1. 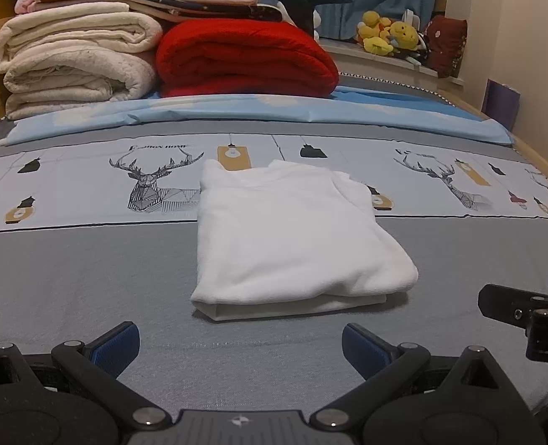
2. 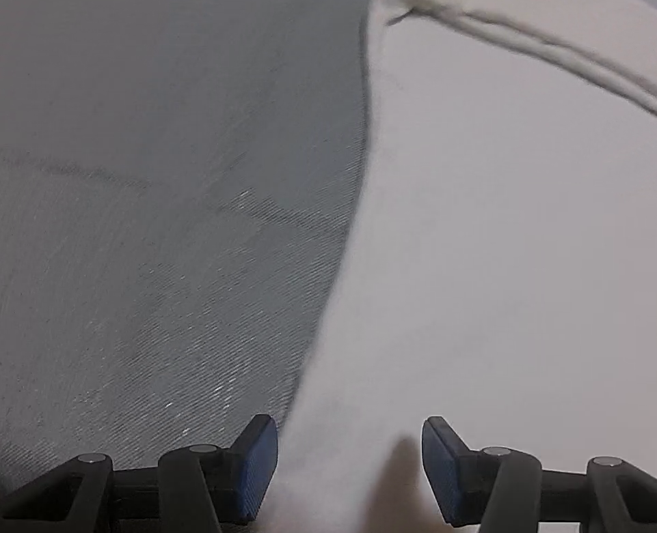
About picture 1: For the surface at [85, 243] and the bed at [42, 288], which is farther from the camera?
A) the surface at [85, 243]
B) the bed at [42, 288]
A
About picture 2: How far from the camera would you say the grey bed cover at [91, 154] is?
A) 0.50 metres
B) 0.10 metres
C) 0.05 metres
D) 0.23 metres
D
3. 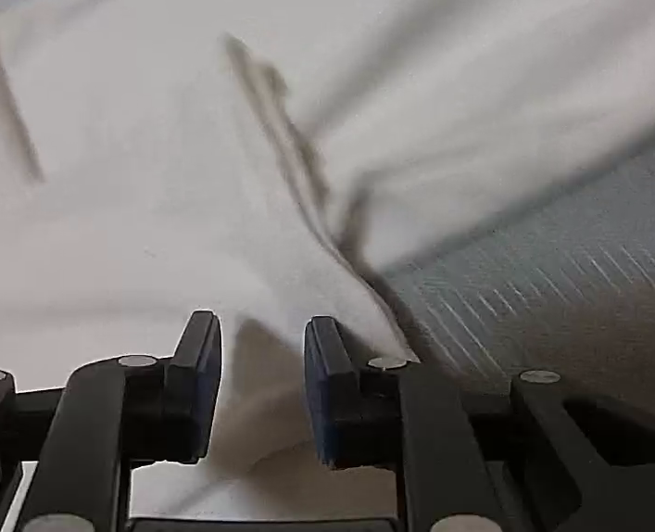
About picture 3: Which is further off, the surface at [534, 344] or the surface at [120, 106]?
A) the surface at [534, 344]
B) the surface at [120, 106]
B
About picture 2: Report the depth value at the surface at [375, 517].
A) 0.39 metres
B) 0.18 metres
B
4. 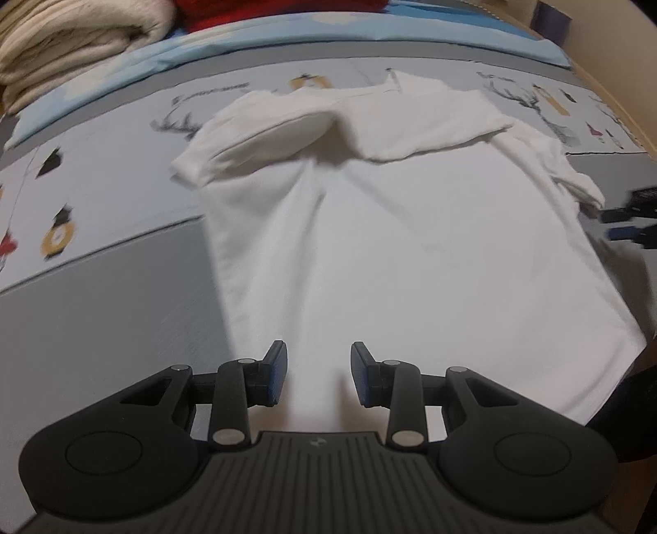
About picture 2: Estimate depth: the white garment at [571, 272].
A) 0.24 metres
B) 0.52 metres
A
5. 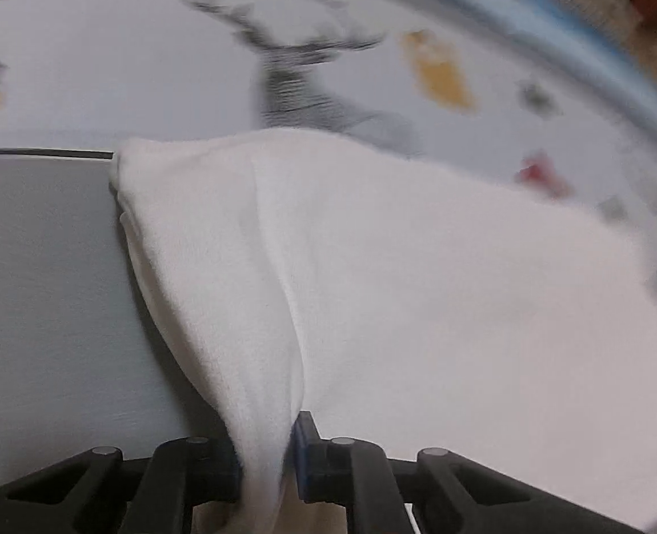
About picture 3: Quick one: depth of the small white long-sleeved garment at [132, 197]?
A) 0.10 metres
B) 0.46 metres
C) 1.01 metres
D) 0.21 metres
D
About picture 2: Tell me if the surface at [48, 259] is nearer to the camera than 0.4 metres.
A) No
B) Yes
B
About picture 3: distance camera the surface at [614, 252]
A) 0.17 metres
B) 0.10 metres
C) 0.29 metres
A
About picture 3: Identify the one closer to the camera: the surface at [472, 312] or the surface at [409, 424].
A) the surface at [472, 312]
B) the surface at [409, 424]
B
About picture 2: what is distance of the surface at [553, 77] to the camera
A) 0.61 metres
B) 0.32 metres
B
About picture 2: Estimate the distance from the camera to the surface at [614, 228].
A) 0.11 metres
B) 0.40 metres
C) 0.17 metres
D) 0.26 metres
D
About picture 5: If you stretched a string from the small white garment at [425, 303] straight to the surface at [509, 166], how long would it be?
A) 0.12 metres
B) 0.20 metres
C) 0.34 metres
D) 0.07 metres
B
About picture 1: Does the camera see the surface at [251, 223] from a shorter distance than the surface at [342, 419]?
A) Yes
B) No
B
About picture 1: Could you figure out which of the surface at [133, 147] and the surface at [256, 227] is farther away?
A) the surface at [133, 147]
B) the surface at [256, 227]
A
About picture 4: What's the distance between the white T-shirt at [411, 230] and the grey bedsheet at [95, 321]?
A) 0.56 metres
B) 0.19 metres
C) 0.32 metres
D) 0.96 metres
C
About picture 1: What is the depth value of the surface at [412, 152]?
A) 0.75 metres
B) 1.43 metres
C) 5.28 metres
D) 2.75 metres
A
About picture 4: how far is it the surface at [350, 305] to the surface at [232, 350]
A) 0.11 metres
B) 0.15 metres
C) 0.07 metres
A
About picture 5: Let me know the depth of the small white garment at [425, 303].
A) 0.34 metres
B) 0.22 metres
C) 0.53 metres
B
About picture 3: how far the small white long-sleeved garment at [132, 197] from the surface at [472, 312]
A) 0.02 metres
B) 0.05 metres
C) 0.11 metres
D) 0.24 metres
C
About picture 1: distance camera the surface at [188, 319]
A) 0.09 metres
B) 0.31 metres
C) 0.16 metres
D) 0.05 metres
B
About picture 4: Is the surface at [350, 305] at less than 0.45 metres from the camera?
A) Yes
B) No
A
